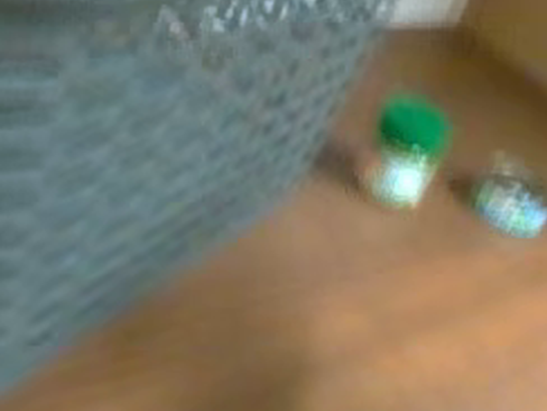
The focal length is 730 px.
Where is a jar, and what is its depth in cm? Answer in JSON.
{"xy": [413, 142], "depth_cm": 64.6}
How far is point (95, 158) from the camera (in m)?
0.305
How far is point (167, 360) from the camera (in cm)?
46.0
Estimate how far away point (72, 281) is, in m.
0.369
